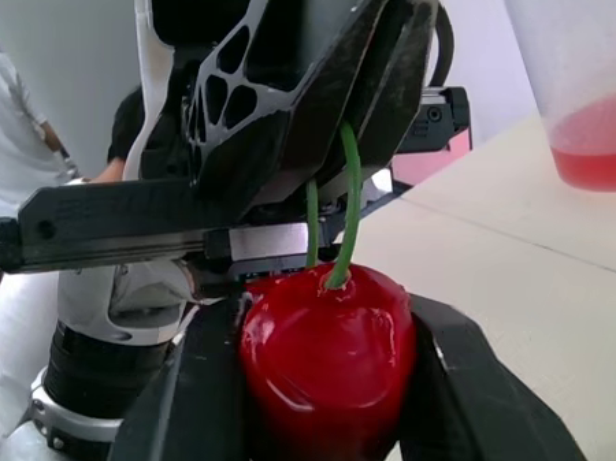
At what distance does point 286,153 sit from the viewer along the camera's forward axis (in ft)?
0.26

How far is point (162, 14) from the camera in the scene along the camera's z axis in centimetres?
13.5

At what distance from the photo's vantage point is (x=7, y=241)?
0.11 metres

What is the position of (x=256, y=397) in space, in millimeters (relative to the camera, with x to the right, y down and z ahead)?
(-7, 22, 68)

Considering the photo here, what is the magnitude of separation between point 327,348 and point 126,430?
27mm

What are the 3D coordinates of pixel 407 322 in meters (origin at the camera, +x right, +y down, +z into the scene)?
(0.014, 0.013, 0.075)

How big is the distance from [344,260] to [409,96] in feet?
0.08

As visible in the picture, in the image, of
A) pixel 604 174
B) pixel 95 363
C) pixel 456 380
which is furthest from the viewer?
pixel 604 174

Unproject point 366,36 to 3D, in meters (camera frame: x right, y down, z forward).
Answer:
(0.007, -0.024, 0.068)

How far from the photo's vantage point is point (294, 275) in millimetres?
80

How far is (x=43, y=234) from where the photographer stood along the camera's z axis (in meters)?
0.11

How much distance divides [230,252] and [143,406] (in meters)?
0.06

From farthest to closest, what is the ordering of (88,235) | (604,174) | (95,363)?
(604,174), (95,363), (88,235)

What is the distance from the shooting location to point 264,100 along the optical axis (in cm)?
7.6

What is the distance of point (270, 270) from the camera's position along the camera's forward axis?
0.393 ft

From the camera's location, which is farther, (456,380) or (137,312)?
(137,312)

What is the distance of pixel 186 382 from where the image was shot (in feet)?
0.20

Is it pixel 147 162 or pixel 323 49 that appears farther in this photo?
pixel 147 162

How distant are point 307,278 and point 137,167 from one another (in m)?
0.07

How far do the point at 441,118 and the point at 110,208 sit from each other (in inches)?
3.51

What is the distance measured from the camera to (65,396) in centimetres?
24.1

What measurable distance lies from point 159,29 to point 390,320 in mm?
101

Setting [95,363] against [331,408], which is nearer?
[331,408]
